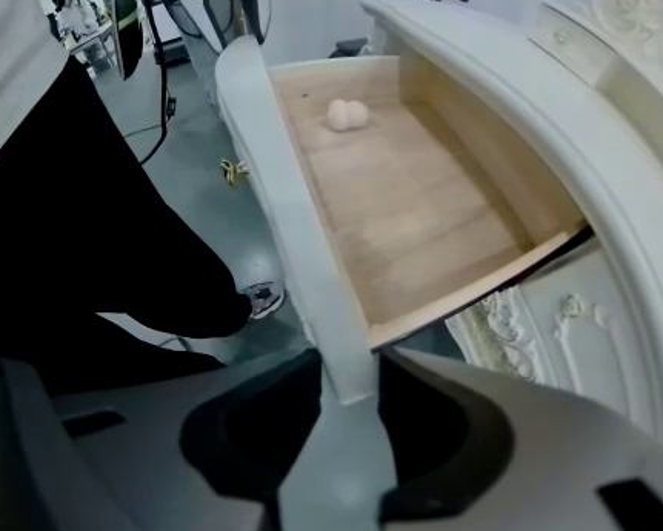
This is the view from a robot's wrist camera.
From the viewpoint of this photo, point column 263, row 148 is 13 centimetres away.
From the viewpoint of this photo, point column 240, row 207 is 98 centimetres away.
From the viewpoint of this photo, point column 354, row 347 is 11 centimetres away.
From the viewpoint of this photo, point column 545, row 220 is 20 centimetres away.
From the viewpoint of this photo, point column 457, row 273 is 22 centimetres away.
From the viewpoint of this photo, point column 354, row 387 is 11 centimetres away.
Seen from the camera, point column 429, row 39 lies at a depth of 16 centimetres.
